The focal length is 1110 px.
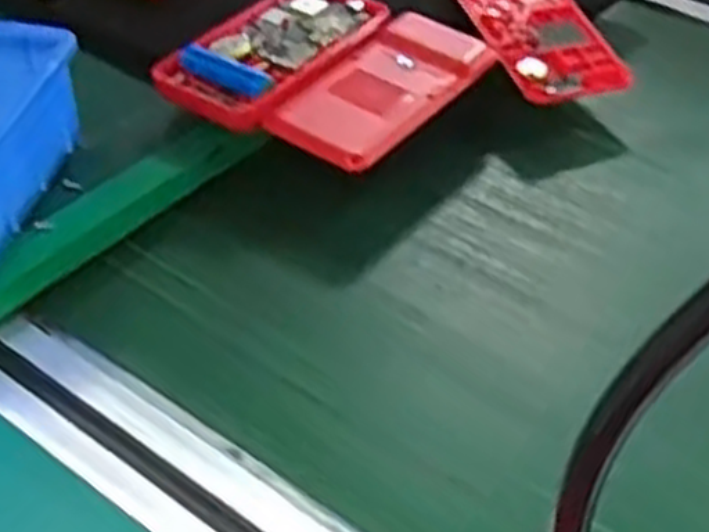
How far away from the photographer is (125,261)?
0.500 meters

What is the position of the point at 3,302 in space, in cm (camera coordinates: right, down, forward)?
(-14.8, 1.6, 47.4)

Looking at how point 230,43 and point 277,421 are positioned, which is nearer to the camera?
point 277,421

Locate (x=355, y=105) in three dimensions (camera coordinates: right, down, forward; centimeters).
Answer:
(0.1, -7.8, 53.9)

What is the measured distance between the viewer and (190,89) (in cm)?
55.1

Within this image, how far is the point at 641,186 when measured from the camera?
21.22 inches

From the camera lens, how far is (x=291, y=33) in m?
0.581

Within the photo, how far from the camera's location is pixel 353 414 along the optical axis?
516 millimetres

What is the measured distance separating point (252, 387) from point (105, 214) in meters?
0.103

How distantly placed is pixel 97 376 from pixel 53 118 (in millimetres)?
125

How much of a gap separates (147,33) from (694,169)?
31.2 centimetres

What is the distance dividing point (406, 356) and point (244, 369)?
3.00 inches

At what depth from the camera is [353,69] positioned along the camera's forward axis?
1.808 feet

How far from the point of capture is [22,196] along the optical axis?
1.614 ft

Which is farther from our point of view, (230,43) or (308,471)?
(230,43)

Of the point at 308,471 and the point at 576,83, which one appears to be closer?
the point at 308,471

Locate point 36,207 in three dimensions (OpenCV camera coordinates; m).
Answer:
(-0.144, -0.027, 0.508)

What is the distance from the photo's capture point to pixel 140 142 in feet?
1.881

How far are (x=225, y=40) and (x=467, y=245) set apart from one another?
6.53 inches

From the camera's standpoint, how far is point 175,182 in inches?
20.55

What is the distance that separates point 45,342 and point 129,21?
0.787ft
